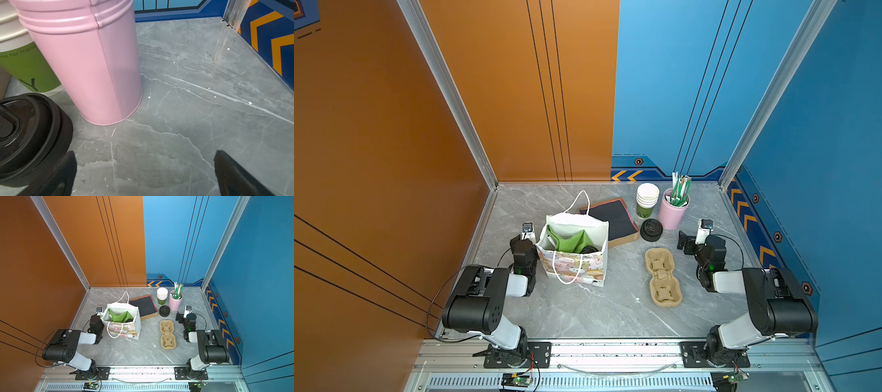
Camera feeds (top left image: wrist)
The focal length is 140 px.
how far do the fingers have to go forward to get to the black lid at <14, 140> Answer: 3.8 centimetres
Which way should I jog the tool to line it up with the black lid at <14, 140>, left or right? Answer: left
